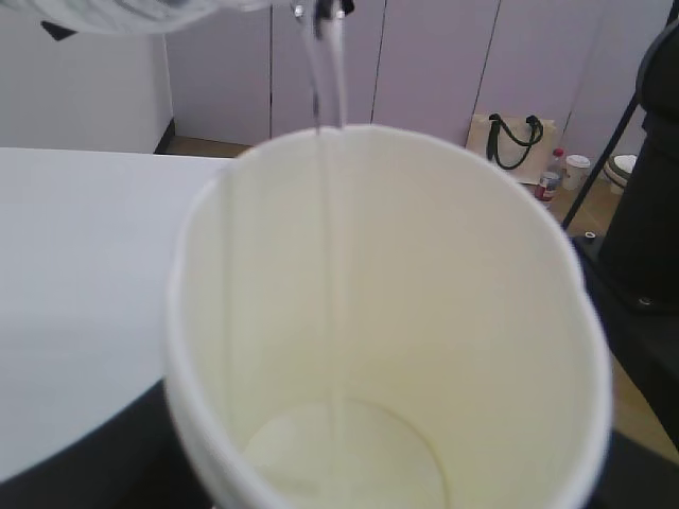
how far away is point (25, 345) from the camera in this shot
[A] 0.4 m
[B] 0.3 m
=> B
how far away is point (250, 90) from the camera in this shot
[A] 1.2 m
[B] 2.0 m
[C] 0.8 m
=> B
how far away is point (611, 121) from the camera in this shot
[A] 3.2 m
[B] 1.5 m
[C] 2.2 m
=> C
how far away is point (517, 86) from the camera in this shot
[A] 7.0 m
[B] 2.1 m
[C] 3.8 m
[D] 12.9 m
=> B
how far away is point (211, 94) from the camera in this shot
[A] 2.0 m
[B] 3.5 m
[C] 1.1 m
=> A
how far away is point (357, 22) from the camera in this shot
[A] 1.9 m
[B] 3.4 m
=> A
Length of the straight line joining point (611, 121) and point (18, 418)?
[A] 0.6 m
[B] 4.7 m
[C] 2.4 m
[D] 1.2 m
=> C
